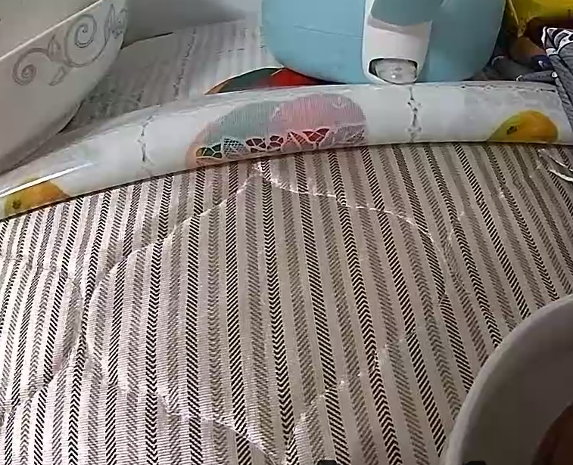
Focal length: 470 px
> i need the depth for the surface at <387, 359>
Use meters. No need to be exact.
From the viewpoint of this photo, the surface at <387, 359> is 0.15 m away.
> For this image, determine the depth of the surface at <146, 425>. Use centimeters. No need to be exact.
The z-distance from the camera to the surface at <146, 425> is 15 cm.
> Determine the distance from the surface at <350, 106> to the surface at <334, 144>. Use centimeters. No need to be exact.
Taking depth into account, the surface at <350, 106> and the surface at <334, 144> are 2 cm apart.
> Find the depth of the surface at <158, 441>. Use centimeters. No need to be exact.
The distance from the camera to the surface at <158, 441> is 14 cm.
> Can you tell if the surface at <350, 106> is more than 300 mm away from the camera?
No.
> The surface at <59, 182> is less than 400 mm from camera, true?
Yes.
